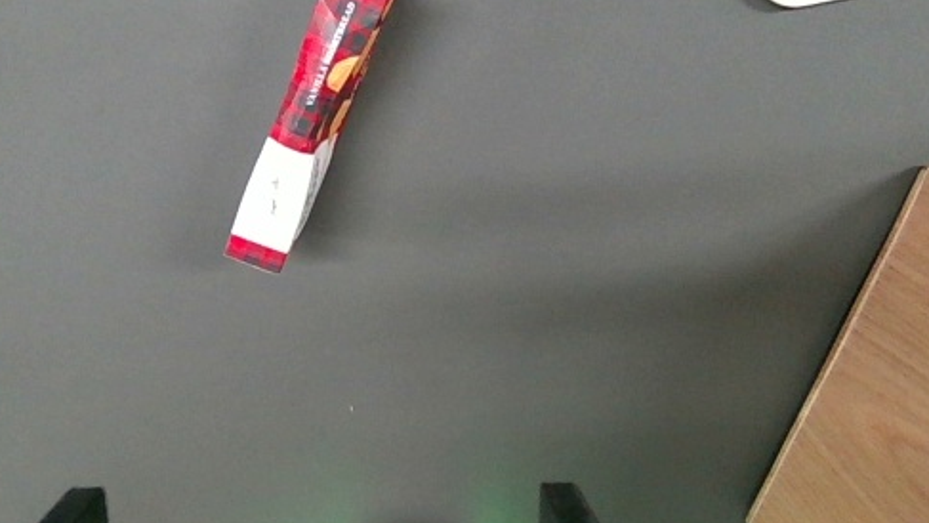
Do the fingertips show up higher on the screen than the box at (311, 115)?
no
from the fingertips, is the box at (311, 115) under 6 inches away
no
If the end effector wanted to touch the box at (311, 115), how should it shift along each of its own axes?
left 1.0 inches, then up 3.4 inches, then forward 13.5 inches
